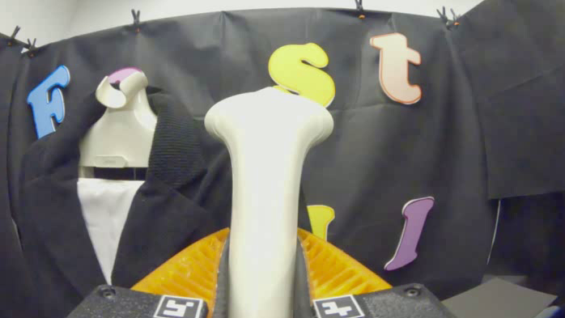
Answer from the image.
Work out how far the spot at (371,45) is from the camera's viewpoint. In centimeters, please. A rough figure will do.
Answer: 75 centimeters
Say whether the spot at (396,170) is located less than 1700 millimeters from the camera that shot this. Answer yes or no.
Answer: yes
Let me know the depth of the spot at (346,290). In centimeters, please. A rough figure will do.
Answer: 9 centimeters
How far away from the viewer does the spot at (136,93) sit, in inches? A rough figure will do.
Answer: 11 inches
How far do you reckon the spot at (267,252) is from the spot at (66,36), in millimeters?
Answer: 1815 millimeters
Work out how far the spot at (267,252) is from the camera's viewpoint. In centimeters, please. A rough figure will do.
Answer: 11 centimeters
